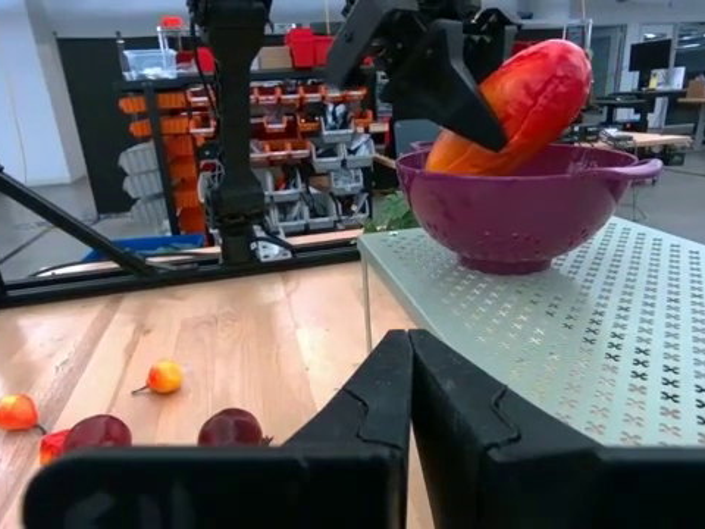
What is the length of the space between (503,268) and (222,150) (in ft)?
1.578

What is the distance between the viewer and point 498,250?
28.1cm

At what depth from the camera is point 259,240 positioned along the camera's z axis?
2.651 feet

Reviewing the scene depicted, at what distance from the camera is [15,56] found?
454.1 centimetres

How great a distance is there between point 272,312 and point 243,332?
2.43 inches

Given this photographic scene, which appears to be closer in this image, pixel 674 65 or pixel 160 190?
pixel 160 190

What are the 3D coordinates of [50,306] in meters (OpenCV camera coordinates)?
(-0.446, 0.062, 0.705)

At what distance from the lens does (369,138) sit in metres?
2.434

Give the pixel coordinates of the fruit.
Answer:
(519, 94)

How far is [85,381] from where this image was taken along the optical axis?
50.5 centimetres

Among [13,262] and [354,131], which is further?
[13,262]

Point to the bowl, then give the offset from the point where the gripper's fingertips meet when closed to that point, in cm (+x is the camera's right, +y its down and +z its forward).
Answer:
(519, 207), offset (7.7, -5.0, 14.5)

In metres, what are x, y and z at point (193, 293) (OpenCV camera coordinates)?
(-0.241, 0.043, 0.722)

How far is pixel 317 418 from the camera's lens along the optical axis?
66 millimetres

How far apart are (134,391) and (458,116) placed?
0.407m

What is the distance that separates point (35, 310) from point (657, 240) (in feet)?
2.528

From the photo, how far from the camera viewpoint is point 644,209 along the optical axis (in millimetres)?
3665

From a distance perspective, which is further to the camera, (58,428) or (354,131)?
(354,131)

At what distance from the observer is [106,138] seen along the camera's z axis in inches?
149.33
